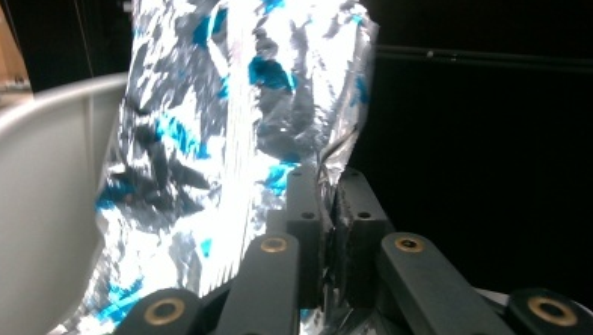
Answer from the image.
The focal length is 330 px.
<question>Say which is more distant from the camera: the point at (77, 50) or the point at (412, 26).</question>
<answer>The point at (77, 50)</answer>
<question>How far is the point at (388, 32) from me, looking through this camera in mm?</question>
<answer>~1030 millimeters</answer>
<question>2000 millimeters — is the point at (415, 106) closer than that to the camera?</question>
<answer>Yes</answer>
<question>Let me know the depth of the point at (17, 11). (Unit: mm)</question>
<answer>~1056 millimeters</answer>
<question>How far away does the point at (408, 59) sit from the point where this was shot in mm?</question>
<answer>~1026 millimeters</answer>
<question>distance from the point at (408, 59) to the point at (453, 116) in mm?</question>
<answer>~228 millimeters</answer>
